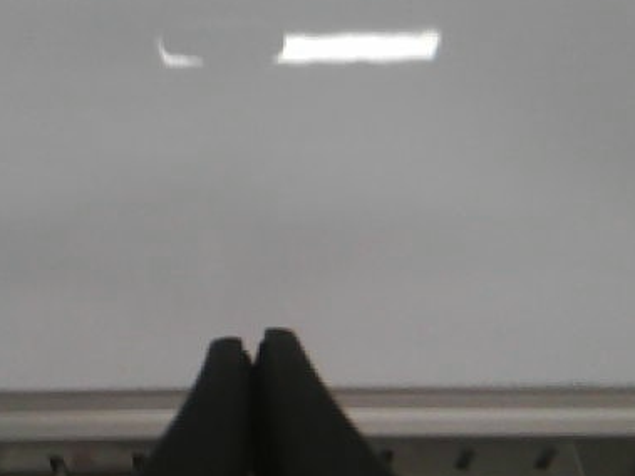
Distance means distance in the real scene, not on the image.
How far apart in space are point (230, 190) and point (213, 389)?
0.590 feet

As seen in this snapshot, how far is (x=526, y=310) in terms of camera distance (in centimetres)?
29.4

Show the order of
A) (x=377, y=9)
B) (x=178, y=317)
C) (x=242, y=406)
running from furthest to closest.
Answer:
1. (x=178, y=317)
2. (x=377, y=9)
3. (x=242, y=406)

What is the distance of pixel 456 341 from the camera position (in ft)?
0.969

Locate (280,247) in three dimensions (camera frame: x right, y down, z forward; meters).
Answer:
(-0.013, 0.003, 0.280)

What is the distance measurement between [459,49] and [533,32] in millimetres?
24

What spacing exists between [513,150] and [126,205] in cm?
13.0

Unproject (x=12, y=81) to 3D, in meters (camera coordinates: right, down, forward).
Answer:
(-0.098, -0.050, 0.256)

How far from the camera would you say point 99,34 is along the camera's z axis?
0.254 m

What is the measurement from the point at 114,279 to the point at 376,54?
0.116 metres

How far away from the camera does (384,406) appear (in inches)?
11.77

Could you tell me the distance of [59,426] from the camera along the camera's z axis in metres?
0.287

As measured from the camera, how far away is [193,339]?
0.942 ft

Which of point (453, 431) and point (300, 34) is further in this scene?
point (453, 431)

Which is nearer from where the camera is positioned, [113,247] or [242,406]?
[242,406]

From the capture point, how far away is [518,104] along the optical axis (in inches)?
10.73

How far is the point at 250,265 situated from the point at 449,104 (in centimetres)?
8.6

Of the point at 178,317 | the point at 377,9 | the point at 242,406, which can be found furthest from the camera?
the point at 178,317

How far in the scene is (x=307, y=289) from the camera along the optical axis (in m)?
0.285

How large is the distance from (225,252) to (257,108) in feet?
0.166

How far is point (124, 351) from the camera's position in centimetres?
28.6

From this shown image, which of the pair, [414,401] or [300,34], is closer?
[300,34]

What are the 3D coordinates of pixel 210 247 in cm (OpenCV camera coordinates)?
(-3.6, 0.3, 27.8)
